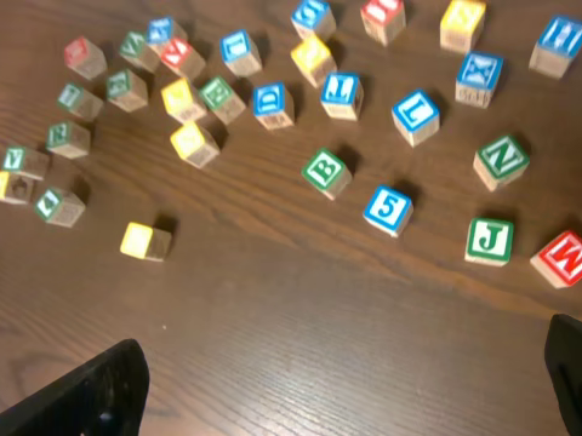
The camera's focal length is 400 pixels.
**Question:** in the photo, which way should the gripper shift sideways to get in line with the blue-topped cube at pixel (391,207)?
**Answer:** right

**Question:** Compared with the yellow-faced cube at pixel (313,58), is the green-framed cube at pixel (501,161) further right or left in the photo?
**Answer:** right

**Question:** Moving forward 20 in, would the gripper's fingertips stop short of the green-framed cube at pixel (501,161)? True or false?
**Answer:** False.

